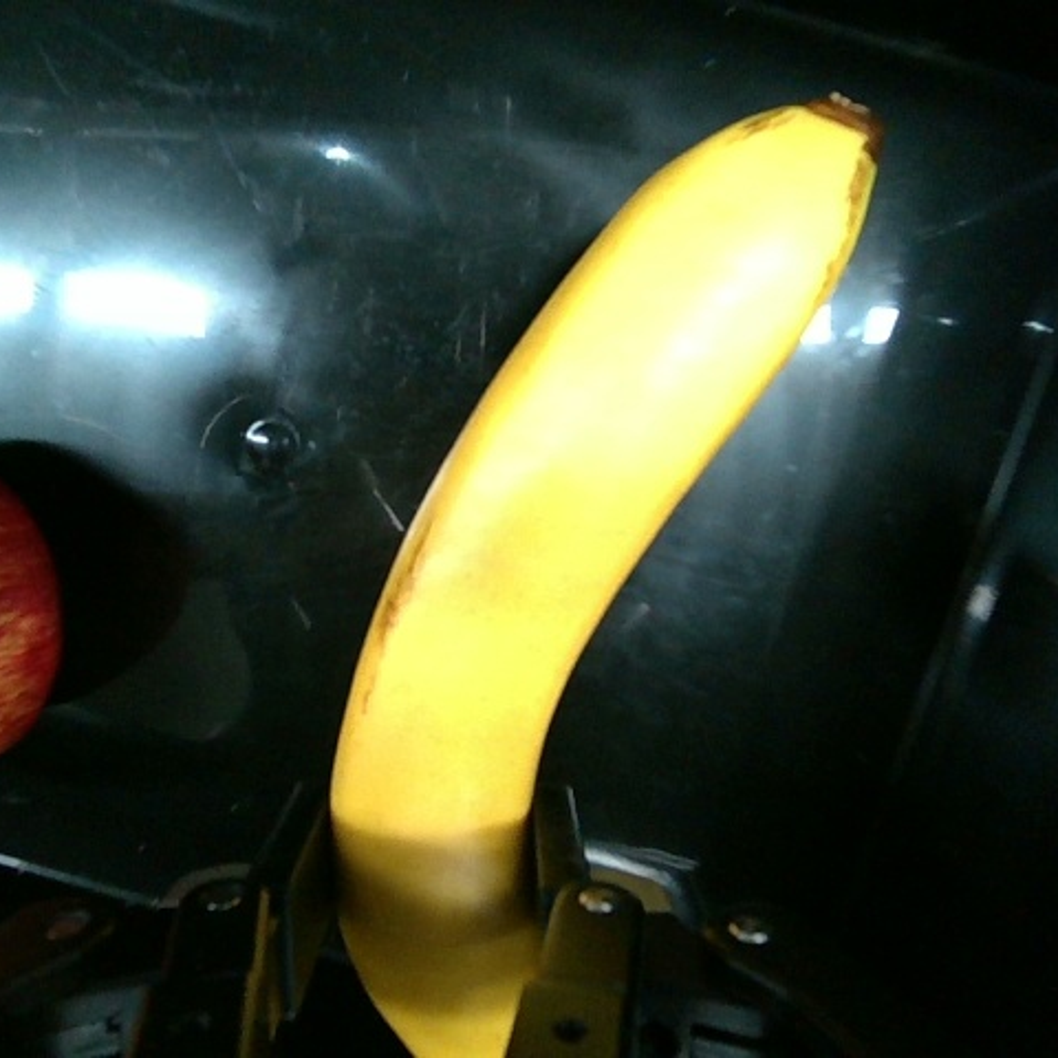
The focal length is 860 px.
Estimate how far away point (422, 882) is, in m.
0.138
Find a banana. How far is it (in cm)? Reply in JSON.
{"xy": [671, 325], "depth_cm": 12.0}
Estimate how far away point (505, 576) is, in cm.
12.7
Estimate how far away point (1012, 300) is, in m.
0.173
